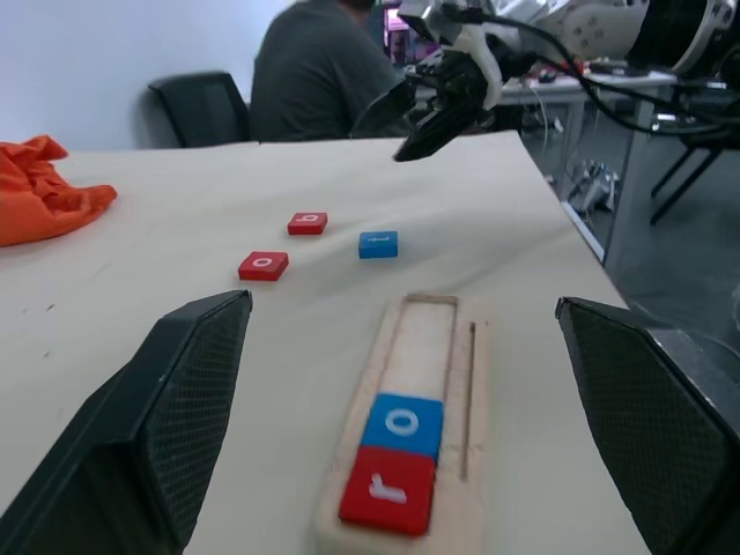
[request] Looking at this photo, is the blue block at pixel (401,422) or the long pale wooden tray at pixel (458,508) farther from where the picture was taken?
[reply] blue block
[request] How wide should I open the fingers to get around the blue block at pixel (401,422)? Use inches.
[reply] 1.2
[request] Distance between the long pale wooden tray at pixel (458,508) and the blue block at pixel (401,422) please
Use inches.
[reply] 1.6
